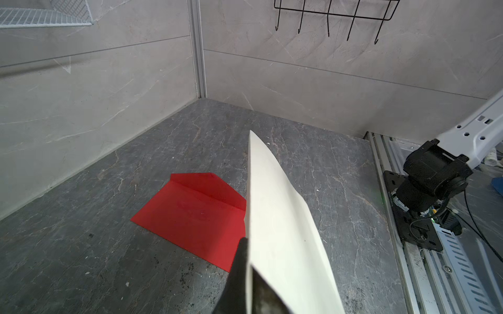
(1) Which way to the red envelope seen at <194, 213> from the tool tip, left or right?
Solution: left
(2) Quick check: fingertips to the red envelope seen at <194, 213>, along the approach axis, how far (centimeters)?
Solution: 21.2
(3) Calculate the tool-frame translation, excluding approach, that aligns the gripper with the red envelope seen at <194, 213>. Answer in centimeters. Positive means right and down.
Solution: -11.5, 18.9
